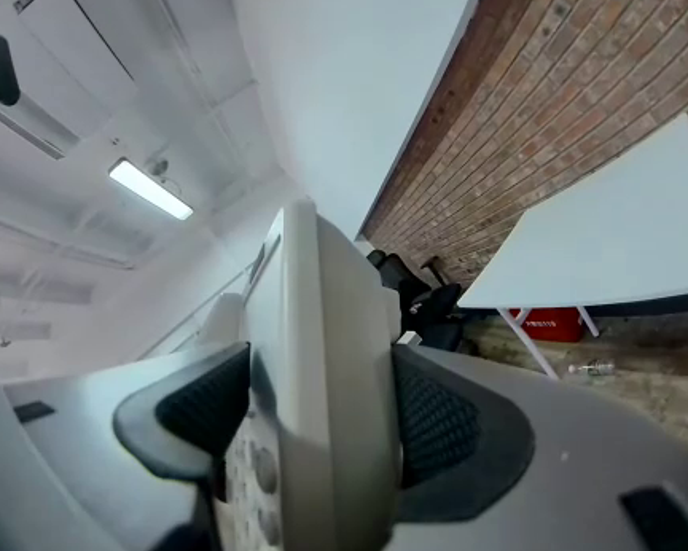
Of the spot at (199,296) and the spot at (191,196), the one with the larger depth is the spot at (199,296).
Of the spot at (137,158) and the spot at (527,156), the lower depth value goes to the spot at (527,156).
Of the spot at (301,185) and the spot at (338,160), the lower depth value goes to the spot at (338,160).
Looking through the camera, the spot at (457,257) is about 1.81 meters away.
